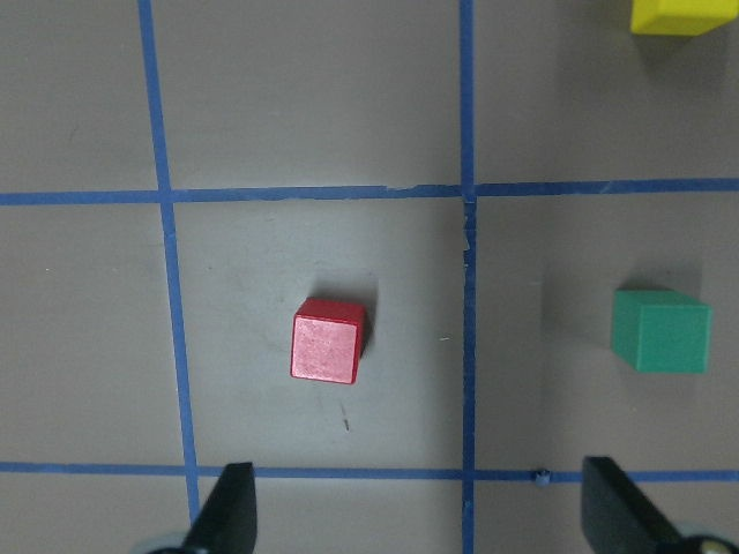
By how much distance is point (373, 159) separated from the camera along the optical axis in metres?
0.411

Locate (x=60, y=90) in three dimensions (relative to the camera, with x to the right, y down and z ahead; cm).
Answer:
(-24.1, -14.6, 41.3)

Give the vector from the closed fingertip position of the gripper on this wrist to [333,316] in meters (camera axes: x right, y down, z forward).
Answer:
(-0.041, -0.030, 0.232)

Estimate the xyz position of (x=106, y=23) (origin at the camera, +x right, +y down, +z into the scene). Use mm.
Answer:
(-200, -193, 402)

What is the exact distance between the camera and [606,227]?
411mm

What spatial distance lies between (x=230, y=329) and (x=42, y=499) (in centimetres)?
24.4

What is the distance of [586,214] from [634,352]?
109 mm

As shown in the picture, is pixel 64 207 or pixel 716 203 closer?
pixel 716 203

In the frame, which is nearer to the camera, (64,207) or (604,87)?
(604,87)

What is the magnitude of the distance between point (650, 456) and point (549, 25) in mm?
351

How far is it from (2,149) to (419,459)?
16.66 inches

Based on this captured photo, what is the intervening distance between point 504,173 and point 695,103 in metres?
0.146

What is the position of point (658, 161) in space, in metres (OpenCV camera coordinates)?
(0.214, -0.088, 0.400)

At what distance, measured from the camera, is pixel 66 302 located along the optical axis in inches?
17.55

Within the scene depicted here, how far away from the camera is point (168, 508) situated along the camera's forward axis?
1.568 feet

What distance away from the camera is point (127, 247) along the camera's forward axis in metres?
0.434

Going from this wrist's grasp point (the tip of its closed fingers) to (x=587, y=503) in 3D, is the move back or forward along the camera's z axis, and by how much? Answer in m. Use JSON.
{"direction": "back", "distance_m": 0.019}

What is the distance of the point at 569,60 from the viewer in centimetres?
39.0

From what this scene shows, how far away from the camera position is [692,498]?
449 millimetres

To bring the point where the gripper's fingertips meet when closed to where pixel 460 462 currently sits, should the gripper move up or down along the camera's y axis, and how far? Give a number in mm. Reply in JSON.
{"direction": "down", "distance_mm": 98}

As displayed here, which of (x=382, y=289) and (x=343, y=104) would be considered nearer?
(x=343, y=104)

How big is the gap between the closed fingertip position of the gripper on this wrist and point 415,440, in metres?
0.304

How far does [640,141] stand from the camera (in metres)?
0.398

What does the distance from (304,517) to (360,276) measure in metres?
0.224

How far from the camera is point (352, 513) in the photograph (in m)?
0.470
